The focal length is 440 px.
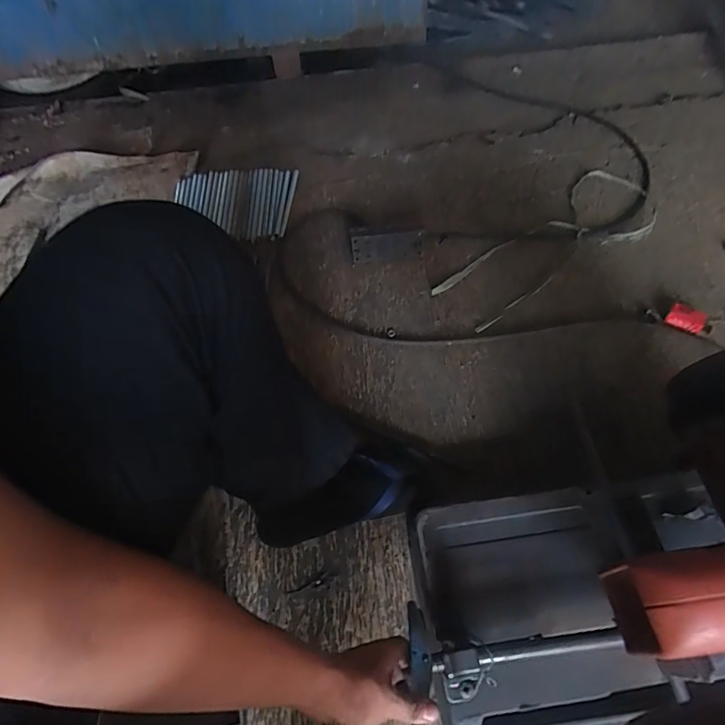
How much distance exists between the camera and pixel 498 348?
29.00 inches

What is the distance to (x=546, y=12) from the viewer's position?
46.24 inches

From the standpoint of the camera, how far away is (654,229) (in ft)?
2.700

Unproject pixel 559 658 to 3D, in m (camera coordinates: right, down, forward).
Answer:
(0.202, 0.304, 0.455)

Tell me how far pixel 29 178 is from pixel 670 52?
1609 millimetres

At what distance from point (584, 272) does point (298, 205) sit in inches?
22.33

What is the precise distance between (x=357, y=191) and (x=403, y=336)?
36.8cm

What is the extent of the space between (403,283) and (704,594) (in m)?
0.696

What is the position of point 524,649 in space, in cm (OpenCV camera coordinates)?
(16.4, 29.2, 45.1)

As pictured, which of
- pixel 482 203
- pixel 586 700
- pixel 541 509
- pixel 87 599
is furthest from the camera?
pixel 482 203

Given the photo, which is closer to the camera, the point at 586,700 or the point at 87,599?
the point at 87,599

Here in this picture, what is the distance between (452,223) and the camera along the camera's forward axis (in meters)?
0.858

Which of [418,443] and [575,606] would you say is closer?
[575,606]

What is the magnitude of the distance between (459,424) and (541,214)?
45.9 centimetres

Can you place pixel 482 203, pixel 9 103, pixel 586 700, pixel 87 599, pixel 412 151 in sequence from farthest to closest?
pixel 9 103, pixel 412 151, pixel 482 203, pixel 586 700, pixel 87 599

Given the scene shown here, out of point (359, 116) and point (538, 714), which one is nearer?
point (538, 714)

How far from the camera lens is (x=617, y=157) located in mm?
913

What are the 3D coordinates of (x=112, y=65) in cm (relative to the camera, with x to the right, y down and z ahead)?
(-66.6, -79.1, 118.2)

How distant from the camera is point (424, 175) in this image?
0.942 metres

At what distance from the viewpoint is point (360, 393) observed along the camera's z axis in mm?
713

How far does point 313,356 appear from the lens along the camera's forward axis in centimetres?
78.8

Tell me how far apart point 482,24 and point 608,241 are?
699 millimetres

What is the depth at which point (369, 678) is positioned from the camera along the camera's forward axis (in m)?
0.384
